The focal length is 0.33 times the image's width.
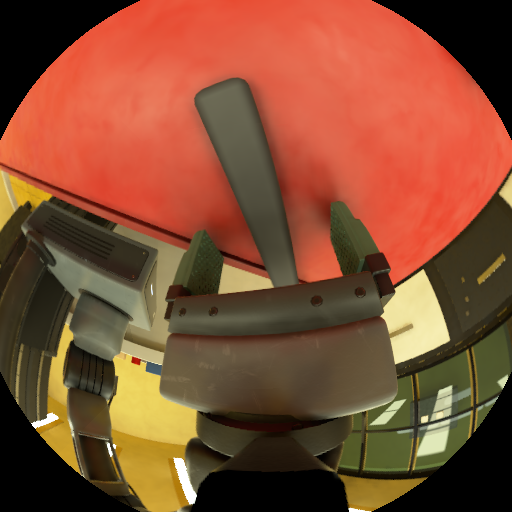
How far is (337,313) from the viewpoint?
54 millimetres

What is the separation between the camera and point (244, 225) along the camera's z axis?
13.6 cm

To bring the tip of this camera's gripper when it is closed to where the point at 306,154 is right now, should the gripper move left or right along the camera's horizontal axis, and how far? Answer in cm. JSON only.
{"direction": "right", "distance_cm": 2.0}

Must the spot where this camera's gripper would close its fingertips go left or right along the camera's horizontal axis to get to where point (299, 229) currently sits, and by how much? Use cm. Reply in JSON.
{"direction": "right", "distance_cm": 2.5}

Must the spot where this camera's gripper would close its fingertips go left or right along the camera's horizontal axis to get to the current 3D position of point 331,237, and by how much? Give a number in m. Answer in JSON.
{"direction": "right", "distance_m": 0.049}

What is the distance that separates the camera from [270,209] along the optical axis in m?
0.106

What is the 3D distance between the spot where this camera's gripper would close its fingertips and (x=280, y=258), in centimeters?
2.6

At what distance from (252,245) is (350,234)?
0.296ft

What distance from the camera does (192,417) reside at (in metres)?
2.706

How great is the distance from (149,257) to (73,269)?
14.7cm

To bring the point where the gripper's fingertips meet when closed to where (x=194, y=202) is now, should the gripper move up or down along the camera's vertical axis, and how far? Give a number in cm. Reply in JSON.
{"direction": "up", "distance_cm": 2.3}

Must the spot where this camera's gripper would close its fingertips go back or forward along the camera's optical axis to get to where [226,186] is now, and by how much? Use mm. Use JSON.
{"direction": "back", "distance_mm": 21}

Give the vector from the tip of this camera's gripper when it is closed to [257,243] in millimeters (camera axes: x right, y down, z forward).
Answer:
(-10, 8, 2)

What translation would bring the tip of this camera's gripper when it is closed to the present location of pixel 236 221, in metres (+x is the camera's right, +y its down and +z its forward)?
(-0.027, -0.010, 0.003)

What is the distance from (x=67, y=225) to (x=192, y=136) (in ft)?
0.921

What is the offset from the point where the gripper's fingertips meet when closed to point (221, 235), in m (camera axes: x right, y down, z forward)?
(-0.041, 0.000, 0.015)

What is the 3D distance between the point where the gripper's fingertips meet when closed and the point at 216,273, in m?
0.053

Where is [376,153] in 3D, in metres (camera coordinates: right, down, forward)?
(0.082, -0.070, 0.080)

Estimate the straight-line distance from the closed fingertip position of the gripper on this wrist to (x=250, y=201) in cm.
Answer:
3.5

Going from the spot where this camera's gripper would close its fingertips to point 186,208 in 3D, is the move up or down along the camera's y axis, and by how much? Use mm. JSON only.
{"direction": "up", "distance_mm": 20}
